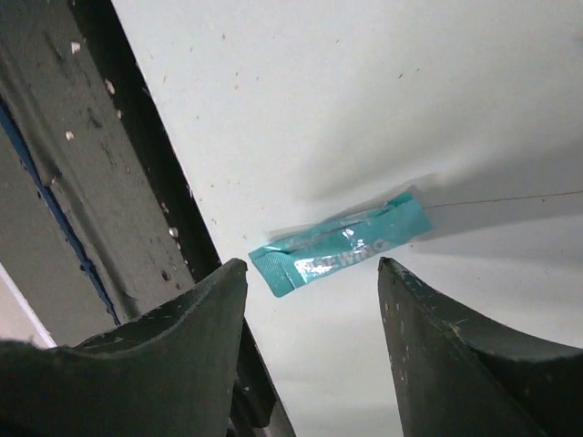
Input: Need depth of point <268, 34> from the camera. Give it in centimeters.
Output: 13.4 centimeters
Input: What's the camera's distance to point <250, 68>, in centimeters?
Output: 14.2 centimeters
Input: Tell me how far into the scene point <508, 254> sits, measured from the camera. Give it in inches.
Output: 5.6 inches
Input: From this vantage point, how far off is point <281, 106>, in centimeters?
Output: 14.4 centimeters
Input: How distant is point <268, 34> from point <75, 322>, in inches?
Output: 7.7 inches
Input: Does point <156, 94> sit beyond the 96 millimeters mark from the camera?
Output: yes
